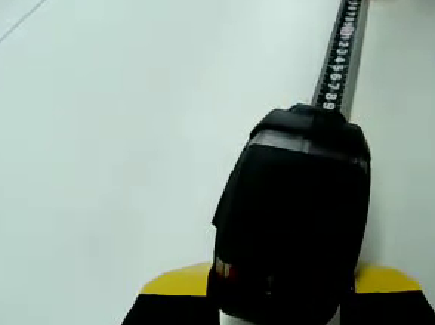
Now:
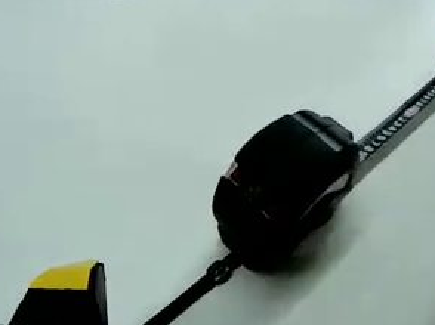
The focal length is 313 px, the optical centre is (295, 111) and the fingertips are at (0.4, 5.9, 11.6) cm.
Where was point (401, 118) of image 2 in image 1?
[342, 44]
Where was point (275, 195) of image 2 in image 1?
[309, 265]
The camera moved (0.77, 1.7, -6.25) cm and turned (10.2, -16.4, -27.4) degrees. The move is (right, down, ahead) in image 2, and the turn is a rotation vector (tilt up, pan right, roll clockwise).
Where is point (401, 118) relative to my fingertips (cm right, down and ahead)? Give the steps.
Match in image 1: (342, 44)
Lens distortion: too large to triangulate
Depth by eye ~ 29.2 cm
Right of the camera ~ 10.3 cm
Down from the camera ~ 0.8 cm
From the fingertips = (right, down, depth) - fingertips = (10.3, 0.8, 29.2) - (0.4, 5.9, 11.6) = (9.9, -5.1, 17.6) cm
If I closed now, would that point be between the fingertips? no
